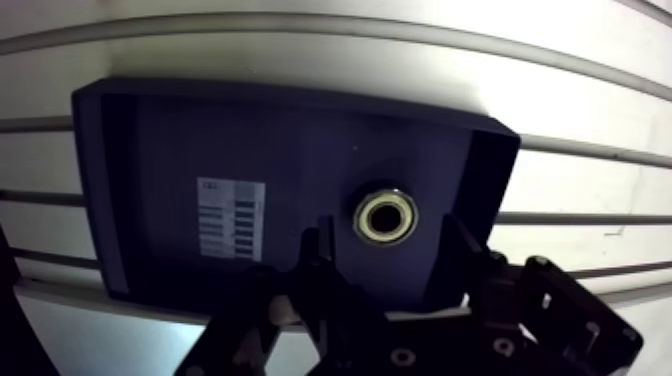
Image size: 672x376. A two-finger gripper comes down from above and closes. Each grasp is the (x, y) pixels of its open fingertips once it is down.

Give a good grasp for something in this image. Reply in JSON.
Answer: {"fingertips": [[275, 68], [275, 119]]}

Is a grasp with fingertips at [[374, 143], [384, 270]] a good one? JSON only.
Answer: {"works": true}

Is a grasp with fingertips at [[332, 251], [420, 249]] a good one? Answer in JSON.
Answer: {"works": false, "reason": "misses"}

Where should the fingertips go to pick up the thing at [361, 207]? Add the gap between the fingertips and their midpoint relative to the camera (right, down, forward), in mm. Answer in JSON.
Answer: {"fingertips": [[332, 214], [425, 210]], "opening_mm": 50, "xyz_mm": [31, 11, 202]}

